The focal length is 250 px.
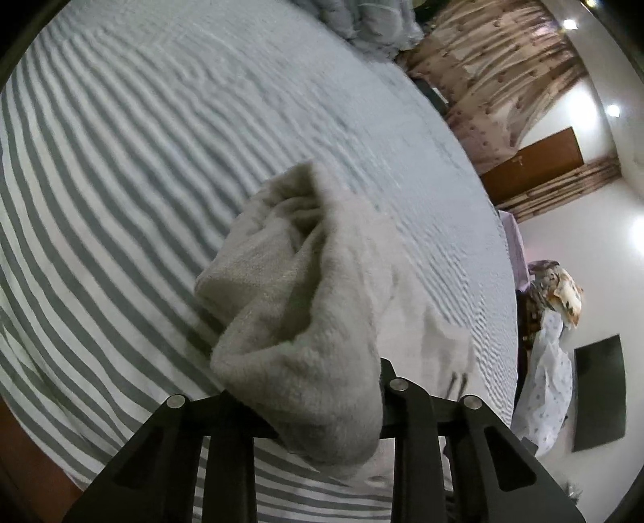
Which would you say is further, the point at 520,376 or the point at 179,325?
the point at 520,376

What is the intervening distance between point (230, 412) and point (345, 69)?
2.066 ft

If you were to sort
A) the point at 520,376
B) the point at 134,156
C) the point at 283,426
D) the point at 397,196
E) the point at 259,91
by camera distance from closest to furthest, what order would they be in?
the point at 283,426 → the point at 134,156 → the point at 259,91 → the point at 397,196 → the point at 520,376

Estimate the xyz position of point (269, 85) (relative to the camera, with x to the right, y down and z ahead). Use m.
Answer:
(-0.068, -0.241, 0.249)

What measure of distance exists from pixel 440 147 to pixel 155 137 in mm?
865

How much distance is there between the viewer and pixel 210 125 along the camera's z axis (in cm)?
18.5

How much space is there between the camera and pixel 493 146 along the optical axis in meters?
2.396

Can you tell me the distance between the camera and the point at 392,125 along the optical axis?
0.463 meters

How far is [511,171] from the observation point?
2.520 meters

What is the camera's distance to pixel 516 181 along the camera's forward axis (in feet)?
8.474

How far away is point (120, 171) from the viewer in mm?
127

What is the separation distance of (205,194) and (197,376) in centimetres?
13.3

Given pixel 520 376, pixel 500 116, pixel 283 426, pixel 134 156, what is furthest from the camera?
pixel 500 116

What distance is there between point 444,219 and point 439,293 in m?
0.206

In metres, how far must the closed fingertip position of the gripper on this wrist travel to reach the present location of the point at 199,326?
0.082

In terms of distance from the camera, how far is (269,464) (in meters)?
0.146

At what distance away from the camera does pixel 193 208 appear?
0.531ft

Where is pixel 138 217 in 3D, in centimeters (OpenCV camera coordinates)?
(-12.6, -3.7, 13.4)

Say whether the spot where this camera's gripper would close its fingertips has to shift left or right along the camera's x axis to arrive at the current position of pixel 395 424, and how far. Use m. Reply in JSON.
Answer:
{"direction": "right", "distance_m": 0.023}

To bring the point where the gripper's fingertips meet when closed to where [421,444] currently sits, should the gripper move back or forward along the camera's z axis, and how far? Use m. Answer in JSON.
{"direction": "back", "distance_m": 0.082}

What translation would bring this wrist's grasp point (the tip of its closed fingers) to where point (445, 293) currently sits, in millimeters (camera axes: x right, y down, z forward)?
(204, 2, 239)

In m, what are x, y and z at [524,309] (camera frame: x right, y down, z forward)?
(1.828, 0.349, 1.659)

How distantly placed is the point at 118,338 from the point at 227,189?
139mm

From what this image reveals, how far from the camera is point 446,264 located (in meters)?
0.407

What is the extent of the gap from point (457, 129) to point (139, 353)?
141.23 inches

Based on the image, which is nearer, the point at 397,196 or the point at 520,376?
the point at 397,196

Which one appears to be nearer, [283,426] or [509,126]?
[283,426]
